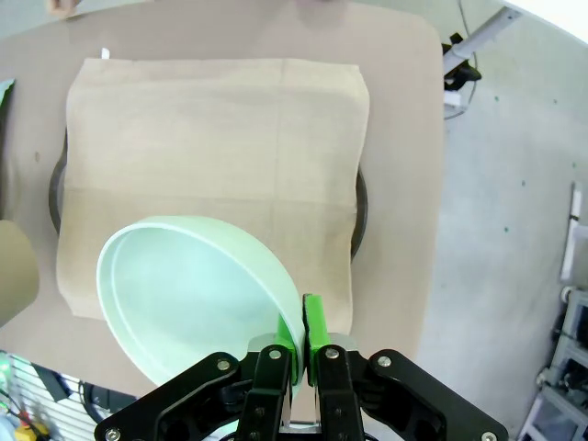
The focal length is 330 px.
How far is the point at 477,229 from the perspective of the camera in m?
1.330

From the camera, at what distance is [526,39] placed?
1.239m

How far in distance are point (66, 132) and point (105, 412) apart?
0.595 meters

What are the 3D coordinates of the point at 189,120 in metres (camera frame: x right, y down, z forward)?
(-0.136, -0.134, 0.389)

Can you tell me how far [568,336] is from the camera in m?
1.236

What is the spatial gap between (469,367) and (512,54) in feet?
5.128

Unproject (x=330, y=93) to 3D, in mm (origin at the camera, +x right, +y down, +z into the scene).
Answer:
(39, -166, 389)

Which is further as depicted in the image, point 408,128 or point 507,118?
point 507,118

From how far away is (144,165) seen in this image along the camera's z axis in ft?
1.289

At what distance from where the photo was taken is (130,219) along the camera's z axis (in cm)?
39.9

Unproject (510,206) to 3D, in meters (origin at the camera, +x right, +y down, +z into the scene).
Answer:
(0.977, -0.098, 1.323)

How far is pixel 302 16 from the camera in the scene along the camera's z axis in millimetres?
381

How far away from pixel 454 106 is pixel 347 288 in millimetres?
1220

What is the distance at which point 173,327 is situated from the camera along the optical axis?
171 mm

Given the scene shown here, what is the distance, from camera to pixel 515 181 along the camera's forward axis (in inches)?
51.64

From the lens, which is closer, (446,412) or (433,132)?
(446,412)

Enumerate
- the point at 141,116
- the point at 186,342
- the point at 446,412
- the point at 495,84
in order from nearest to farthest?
the point at 446,412, the point at 186,342, the point at 141,116, the point at 495,84

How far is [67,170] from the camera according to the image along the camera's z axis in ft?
1.285

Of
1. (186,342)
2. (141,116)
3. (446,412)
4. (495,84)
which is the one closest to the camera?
(446,412)

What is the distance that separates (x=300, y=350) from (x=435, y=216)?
0.347 m

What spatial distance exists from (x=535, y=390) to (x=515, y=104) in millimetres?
1582

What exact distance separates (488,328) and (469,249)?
0.422 m
